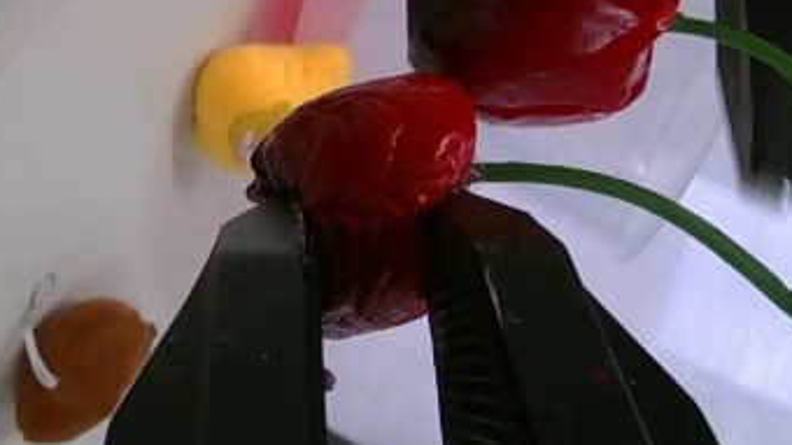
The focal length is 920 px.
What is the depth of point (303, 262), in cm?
8.2
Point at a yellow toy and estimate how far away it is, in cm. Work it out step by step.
Location: (250, 85)
Edge pixels: (198, 141), (306, 44)
Size in pixels = sqrt((306 - 198)^2 + (141 - 44)^2) = 145 px
True size: about 8.4 cm
Distance = focal length * true size / size in pixels = 920 * 8.4 / 145 = 53.3 cm
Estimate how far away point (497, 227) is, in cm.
8.9
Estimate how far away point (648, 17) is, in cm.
10.0
